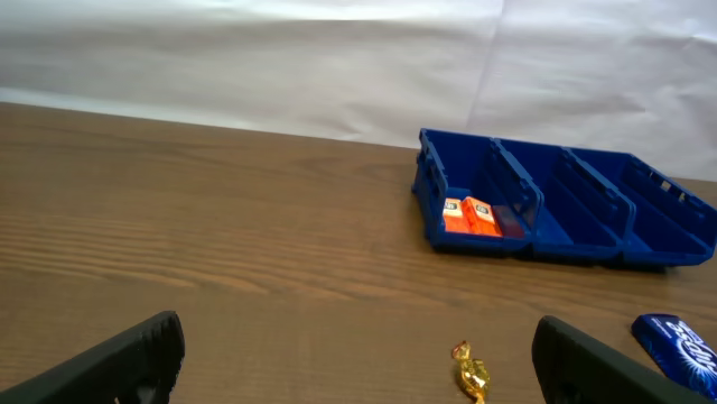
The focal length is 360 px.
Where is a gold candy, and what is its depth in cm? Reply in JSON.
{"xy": [472, 374], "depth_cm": 26.4}
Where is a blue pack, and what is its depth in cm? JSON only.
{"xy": [683, 355], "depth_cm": 28.2}
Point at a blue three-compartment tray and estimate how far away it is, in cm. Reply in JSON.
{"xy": [586, 205], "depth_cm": 42.1}
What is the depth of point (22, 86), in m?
0.561
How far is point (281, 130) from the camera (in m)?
0.601
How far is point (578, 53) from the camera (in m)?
0.535
